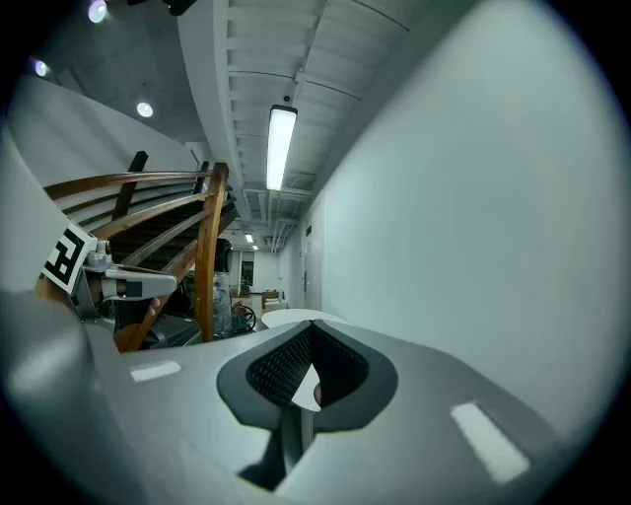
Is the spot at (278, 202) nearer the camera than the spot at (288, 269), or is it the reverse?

It looks like the spot at (278, 202) is nearer.

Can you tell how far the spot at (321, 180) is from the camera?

It's about 174 centimeters away.

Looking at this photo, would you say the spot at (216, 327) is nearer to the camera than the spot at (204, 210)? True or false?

False.

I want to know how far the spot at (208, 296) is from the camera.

121 centimeters.

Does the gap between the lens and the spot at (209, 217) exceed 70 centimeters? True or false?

True.

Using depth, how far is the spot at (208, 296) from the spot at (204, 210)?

approx 84 centimeters

